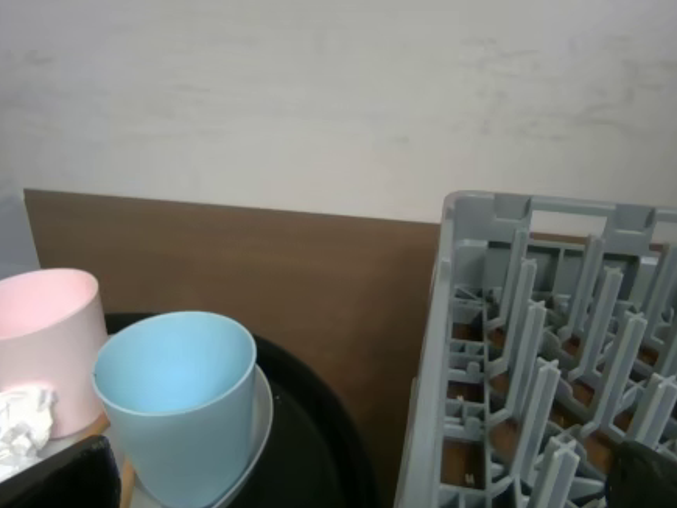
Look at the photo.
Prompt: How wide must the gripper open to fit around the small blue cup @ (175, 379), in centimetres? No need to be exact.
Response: 6

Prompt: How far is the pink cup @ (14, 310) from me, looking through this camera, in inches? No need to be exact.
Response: 12

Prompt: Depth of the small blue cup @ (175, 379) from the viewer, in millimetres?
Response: 279

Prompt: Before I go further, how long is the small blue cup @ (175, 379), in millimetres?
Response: 97

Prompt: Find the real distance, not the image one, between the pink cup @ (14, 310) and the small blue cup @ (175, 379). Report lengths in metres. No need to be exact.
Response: 0.12

